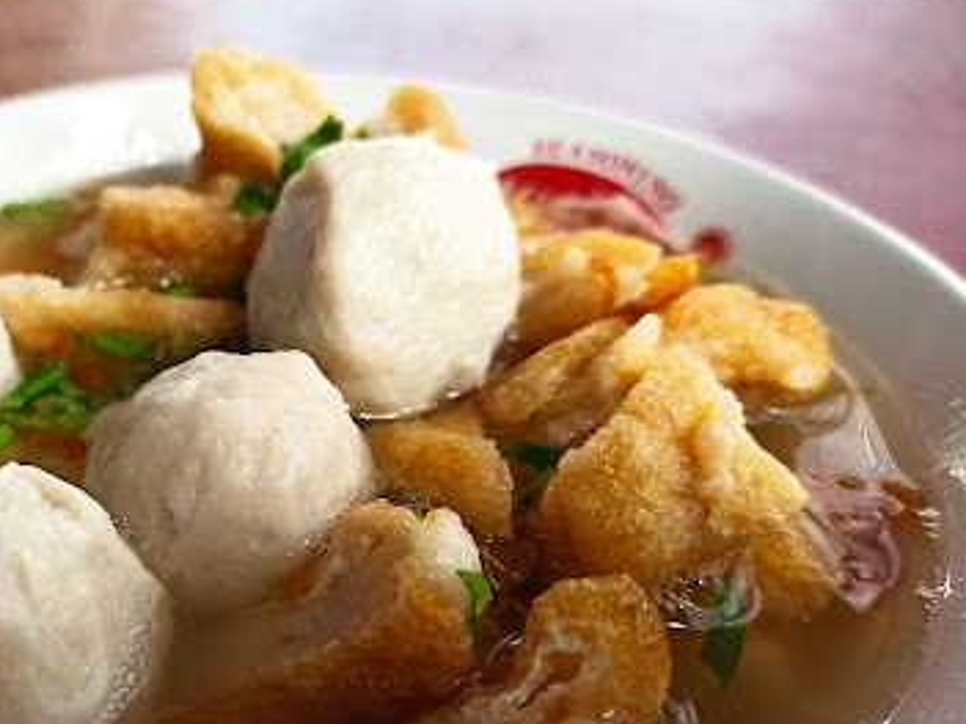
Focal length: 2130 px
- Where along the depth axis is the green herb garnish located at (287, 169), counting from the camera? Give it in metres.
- 0.289 metres
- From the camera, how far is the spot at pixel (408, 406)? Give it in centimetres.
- 26.0 centimetres
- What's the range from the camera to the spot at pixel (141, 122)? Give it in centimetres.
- 32.3 centimetres
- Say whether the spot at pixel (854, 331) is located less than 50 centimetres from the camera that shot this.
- yep
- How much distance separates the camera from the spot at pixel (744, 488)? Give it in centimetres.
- 23.6 centimetres
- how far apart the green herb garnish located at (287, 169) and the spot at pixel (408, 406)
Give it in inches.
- 1.8 inches
